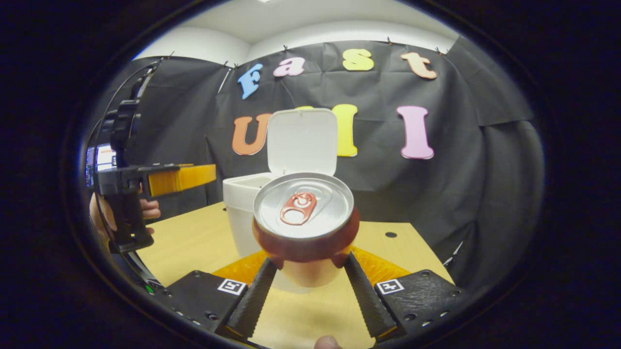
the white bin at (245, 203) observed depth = 23 centimeters.
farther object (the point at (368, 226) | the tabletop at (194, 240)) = The point at (368, 226).
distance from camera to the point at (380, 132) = 64 centimeters.
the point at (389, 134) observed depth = 62 centimeters.
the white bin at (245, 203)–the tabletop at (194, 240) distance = 45 centimeters.
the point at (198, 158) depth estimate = 91 centimeters.
